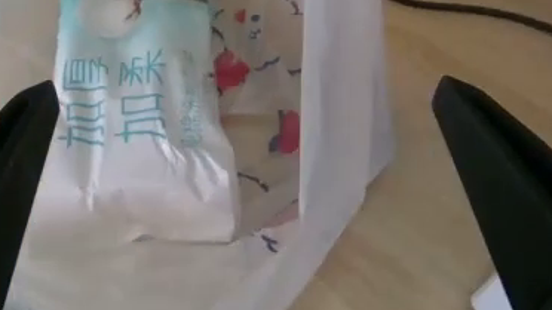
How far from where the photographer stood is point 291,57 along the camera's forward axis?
34.0 centimetres

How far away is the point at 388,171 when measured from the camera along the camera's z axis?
0.980ft

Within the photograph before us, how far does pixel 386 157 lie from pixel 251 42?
5.16 inches

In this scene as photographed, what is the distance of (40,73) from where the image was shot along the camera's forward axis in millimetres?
327

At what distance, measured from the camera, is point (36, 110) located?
98 mm

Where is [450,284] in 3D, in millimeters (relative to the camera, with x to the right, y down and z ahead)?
(86, 64, 261)

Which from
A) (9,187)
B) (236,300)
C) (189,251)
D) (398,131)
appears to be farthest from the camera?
(398,131)

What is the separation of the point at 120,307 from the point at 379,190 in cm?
16.1

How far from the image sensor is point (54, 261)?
21.9 centimetres

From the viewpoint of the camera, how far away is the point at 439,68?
345 mm

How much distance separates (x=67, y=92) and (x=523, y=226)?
0.21m

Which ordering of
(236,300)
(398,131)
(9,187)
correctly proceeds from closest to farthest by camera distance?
1. (9,187)
2. (236,300)
3. (398,131)

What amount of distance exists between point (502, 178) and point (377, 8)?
0.15 m

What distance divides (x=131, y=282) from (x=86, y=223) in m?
0.04

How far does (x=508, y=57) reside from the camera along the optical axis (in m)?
0.35

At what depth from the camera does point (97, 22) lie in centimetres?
26.2

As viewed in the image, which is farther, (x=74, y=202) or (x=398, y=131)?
(x=398, y=131)

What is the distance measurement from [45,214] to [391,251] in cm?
17.6

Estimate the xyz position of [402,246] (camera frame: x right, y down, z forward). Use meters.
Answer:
(0.066, 0.048, 0.272)

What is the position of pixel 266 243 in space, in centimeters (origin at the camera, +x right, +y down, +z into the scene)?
(-0.5, 3.7, 20.8)

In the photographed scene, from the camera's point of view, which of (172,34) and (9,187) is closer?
(9,187)

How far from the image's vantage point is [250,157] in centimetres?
29.7

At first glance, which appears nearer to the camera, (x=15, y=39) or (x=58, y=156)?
(x=58, y=156)
